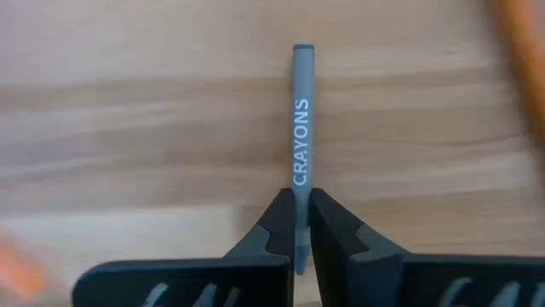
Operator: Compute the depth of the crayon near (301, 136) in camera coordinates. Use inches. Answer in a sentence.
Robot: The crayon near (301, 136) lies at roughly 4.0 inches from the camera.
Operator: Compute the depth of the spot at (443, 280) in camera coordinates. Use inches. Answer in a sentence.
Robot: The spot at (443, 280) lies at roughly 1.4 inches from the camera.
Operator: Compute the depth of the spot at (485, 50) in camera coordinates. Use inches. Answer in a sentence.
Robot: The spot at (485, 50) lies at roughly 4.2 inches from the camera.
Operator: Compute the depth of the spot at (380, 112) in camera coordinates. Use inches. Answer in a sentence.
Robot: The spot at (380, 112) lies at roughly 4.3 inches from the camera.
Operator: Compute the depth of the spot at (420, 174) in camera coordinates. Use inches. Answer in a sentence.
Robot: The spot at (420, 174) lies at roughly 4.6 inches from the camera.
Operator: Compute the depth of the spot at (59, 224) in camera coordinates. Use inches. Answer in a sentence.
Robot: The spot at (59, 224) lies at roughly 4.6 inches from the camera.
